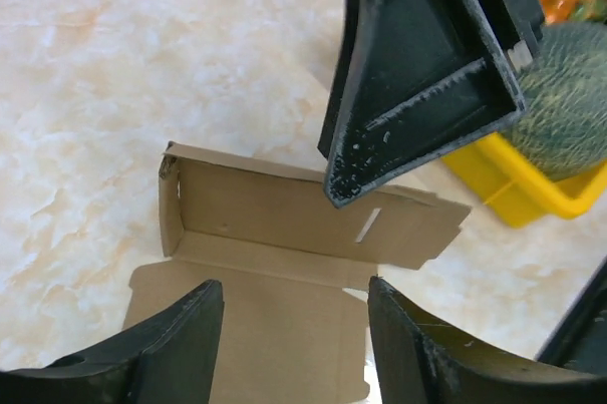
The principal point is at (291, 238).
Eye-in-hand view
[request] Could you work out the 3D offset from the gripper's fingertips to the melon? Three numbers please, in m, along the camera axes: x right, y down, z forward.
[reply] [0.187, -0.091, 0.121]
